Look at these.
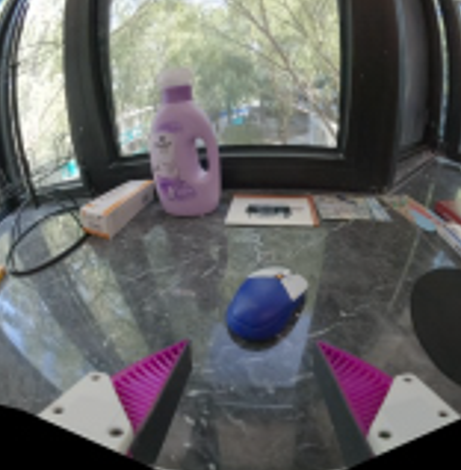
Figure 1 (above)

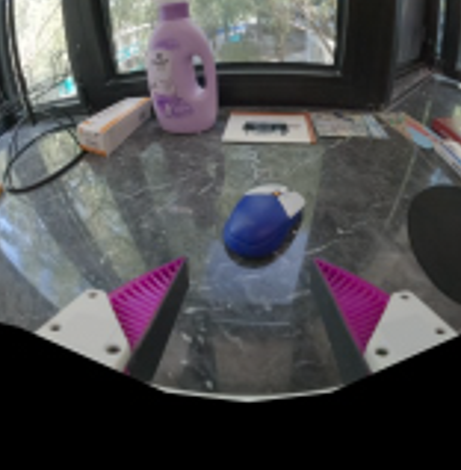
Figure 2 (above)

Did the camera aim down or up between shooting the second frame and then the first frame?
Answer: Up.
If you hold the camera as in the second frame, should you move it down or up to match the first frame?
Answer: Up.
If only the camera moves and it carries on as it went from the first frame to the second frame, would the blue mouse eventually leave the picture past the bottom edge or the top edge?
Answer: The top edge.
